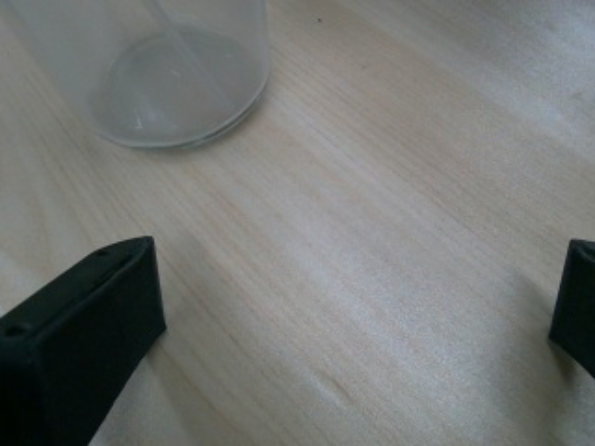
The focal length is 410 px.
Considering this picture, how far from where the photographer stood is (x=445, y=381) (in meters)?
0.095

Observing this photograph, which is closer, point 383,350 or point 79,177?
point 383,350

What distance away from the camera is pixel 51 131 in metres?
0.133

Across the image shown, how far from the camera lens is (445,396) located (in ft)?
0.306

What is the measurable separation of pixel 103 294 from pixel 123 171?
0.066 meters

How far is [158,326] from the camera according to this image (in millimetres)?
97

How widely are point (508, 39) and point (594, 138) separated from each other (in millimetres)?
48

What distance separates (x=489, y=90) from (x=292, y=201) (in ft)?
0.255

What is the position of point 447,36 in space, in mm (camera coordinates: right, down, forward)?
(54, -68, 144)

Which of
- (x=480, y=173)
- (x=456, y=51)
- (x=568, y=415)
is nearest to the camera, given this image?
(x=568, y=415)

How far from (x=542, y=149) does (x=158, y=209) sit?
11.7 cm

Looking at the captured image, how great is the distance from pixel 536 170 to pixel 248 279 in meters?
0.091

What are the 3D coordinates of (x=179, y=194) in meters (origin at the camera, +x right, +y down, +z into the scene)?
(-0.034, -0.008, 0.120)

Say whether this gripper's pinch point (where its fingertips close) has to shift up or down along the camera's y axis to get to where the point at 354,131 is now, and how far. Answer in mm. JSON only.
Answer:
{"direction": "up", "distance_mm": 36}

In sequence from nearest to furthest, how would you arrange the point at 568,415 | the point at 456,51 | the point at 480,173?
the point at 568,415 < the point at 480,173 < the point at 456,51

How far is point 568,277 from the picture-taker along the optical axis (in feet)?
0.251

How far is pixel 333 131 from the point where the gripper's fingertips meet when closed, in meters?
0.039

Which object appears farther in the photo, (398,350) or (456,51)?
(456,51)

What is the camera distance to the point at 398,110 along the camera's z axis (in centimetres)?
13.0

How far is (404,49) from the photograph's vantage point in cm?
14.2

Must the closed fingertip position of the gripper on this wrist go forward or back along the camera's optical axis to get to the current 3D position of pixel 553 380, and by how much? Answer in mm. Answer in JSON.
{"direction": "back", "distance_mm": 18}

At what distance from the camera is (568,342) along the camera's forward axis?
3.23 inches

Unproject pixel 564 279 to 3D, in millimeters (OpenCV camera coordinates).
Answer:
(54, 11, 78)

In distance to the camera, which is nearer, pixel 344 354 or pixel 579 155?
pixel 344 354

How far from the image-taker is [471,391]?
93 mm

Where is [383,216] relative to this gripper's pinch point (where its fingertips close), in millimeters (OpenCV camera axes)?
(10, -8, 2)

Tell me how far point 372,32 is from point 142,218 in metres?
0.103
